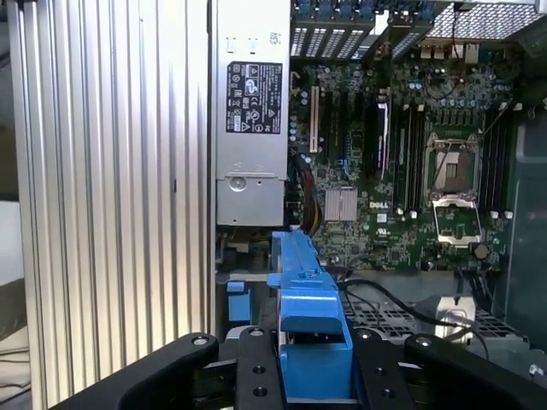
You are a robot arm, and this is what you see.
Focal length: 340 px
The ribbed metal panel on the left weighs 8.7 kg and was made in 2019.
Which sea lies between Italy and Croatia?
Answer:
The Adriatic Sea lies between Italy and Croatia.
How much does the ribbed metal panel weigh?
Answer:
The ribbed metal panel weighs 8.7 kg.
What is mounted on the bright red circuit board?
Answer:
The circuit board is green, not red.
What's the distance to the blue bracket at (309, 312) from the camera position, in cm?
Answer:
10.7 centimetres
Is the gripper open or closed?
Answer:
It looks closed.
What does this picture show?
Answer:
It shows the inside of an opened computer next to a ribbed metal panel, with black gripper parts and a blue piece in the foreground.
